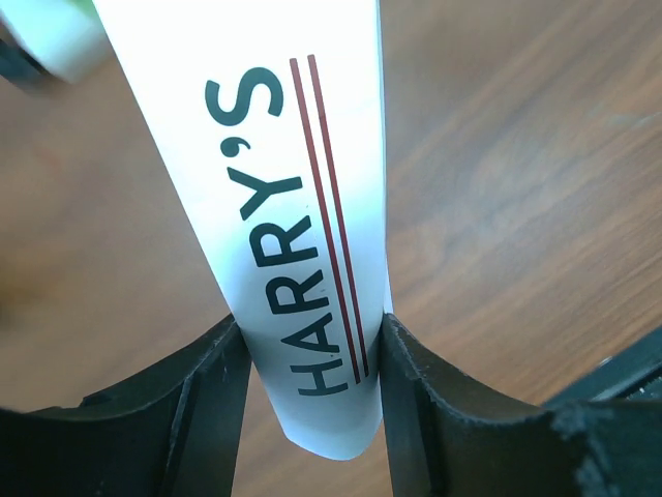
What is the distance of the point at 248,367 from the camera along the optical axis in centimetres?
12.9

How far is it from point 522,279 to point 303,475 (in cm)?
25.7

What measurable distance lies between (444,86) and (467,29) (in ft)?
0.14

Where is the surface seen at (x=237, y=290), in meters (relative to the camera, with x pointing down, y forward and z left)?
(0.011, 0.117, 0.029)

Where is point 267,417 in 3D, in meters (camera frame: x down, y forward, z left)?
(0.145, 0.352, 0.062)

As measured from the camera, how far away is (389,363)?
0.11 meters

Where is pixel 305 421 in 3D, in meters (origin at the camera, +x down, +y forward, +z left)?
(0.064, 0.151, 0.012)

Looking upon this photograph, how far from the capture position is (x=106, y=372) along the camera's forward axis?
348 mm

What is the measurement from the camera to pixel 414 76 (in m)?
0.30

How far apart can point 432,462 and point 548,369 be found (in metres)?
0.32

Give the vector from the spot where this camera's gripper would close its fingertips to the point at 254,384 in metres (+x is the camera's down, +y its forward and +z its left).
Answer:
(0.090, 0.199, 0.063)

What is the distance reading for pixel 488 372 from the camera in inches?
13.33

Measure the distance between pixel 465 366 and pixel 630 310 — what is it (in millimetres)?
141

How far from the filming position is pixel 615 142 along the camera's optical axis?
0.998 feet

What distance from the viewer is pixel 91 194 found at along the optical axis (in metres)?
0.32

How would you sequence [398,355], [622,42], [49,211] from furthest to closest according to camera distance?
[49,211] > [622,42] > [398,355]

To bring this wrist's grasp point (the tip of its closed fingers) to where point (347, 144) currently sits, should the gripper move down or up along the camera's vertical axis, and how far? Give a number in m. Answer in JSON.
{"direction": "up", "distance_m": 0.051}

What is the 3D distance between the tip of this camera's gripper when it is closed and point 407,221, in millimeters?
188

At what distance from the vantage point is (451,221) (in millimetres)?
318

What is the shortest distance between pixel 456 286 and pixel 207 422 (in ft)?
0.88

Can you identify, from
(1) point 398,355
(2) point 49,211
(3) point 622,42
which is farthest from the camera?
(2) point 49,211

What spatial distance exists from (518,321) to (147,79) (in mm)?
323

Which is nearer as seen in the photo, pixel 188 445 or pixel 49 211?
pixel 188 445

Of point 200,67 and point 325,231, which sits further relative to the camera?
point 325,231

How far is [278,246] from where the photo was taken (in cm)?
10.7

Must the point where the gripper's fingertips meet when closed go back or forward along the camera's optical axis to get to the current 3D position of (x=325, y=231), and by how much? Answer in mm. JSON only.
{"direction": "back", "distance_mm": 42}

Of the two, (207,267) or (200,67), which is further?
(207,267)
